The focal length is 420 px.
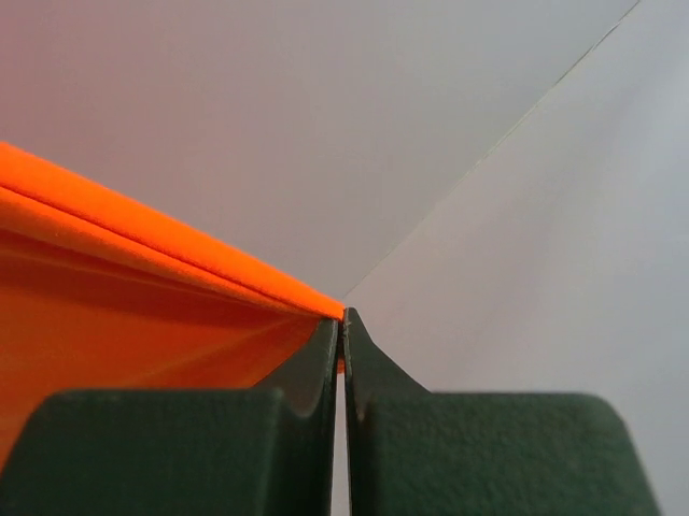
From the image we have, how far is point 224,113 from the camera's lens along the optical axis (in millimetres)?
346

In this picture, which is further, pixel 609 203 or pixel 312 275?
pixel 312 275

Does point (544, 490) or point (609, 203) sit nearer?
point (544, 490)

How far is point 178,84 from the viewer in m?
0.322

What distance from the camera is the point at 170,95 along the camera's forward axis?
0.326 metres

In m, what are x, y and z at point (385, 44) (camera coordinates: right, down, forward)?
(0.033, -0.176, 0.339)

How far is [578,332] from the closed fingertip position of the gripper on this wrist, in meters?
0.235

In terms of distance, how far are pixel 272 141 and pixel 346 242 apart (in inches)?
5.67

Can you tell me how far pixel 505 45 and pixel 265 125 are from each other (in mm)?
218

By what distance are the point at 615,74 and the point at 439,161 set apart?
163 millimetres

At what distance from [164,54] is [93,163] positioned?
0.110 metres

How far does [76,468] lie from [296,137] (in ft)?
1.206

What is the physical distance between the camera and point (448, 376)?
1.236 ft

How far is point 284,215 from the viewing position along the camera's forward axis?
1.399 ft

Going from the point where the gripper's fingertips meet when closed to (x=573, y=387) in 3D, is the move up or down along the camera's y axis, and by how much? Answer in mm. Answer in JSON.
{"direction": "down", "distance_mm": 69}

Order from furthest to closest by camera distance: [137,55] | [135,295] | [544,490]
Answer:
[137,55]
[135,295]
[544,490]

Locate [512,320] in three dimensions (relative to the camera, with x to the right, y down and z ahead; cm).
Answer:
(13.9, 4.8, 34.9)

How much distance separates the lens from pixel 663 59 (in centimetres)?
33.3

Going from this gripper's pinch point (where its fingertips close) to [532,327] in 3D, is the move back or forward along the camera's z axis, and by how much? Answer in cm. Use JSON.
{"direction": "forward", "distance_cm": 18.4}

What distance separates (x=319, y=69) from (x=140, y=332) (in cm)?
27.4

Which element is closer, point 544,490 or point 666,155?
point 544,490

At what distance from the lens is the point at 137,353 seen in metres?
0.142

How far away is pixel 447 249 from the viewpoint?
0.429m

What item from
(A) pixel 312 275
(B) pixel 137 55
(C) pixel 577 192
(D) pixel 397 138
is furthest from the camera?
(A) pixel 312 275

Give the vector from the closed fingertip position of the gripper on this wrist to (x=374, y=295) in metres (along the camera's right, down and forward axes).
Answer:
(0.035, 0.018, 0.339)

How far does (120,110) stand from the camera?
0.323 m

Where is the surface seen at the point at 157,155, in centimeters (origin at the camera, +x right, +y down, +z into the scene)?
(-15.7, -9.1, 35.4)
